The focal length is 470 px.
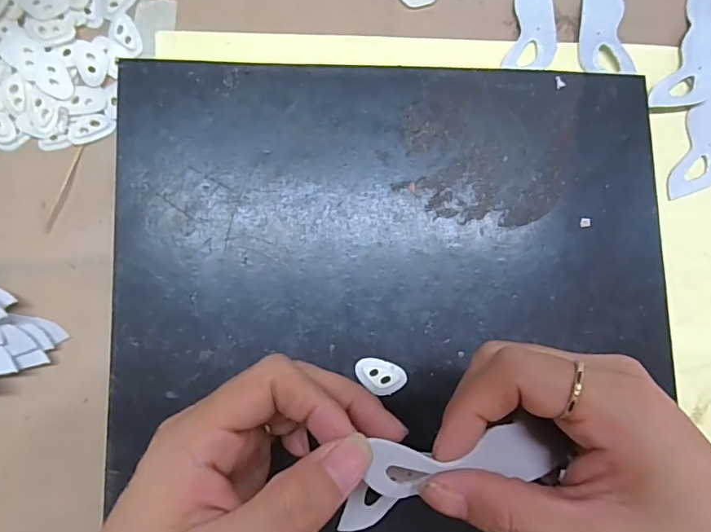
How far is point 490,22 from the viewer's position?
293 mm

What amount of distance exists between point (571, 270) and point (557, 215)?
0.03 meters

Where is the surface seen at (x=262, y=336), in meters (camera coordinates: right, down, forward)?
(-0.048, 0.037, 0.247)

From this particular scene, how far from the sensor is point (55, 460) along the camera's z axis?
255mm

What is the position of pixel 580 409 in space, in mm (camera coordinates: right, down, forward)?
(70, 45, 147)

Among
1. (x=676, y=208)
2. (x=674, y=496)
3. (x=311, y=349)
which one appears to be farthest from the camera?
(x=676, y=208)

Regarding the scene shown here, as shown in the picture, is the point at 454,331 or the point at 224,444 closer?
the point at 224,444

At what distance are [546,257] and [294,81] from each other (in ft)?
0.56

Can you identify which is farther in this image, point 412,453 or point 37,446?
point 37,446

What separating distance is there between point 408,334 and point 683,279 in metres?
0.18

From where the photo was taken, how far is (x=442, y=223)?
0.26 m

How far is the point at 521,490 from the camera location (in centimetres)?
15.9

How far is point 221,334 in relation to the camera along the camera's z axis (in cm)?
24.5

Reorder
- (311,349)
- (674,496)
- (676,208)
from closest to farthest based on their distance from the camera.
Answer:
(674,496), (311,349), (676,208)

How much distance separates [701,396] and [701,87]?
0.19m

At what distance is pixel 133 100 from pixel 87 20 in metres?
0.07

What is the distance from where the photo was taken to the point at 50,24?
10.50 inches

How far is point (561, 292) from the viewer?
0.26 meters

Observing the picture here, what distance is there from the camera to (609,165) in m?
0.27

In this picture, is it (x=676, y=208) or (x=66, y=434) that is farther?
(x=676, y=208)

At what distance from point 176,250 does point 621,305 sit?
242mm

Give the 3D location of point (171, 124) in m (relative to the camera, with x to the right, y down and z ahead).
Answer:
(-0.098, -0.076, 0.251)

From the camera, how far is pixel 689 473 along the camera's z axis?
0.14 meters
